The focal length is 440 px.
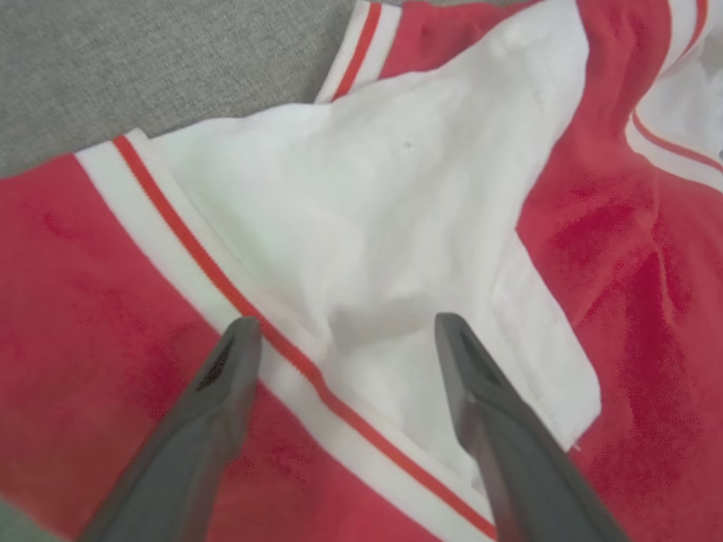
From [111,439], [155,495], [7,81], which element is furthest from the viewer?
[7,81]

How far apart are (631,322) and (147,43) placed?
0.174 m

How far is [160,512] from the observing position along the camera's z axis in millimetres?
59

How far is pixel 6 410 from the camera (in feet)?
0.318

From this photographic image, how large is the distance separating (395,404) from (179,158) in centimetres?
8.6

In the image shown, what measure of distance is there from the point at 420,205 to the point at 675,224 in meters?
0.099

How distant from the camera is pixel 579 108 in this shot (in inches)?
5.05

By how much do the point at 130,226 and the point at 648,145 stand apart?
0.180 meters

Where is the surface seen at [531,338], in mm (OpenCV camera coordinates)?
(50, 20, 129)

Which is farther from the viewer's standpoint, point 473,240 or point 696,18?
point 696,18

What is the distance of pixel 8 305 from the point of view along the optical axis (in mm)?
99

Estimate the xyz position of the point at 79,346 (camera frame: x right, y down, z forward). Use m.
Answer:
(-0.068, 0.018, 0.103)

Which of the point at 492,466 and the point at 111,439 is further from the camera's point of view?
the point at 111,439

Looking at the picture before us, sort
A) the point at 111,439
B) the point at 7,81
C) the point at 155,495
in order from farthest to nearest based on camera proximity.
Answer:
the point at 7,81 → the point at 111,439 → the point at 155,495

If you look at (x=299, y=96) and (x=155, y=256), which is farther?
(x=299, y=96)

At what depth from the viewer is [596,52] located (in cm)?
12.4

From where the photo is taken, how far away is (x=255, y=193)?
0.112m

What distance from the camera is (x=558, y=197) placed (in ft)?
0.460

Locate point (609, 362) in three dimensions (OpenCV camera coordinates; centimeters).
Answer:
(7.8, 2.9, 13.7)

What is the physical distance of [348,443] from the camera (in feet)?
0.373

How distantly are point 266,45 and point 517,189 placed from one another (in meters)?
0.092

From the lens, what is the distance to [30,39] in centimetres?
12.4

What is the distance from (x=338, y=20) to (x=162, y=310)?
11.1cm
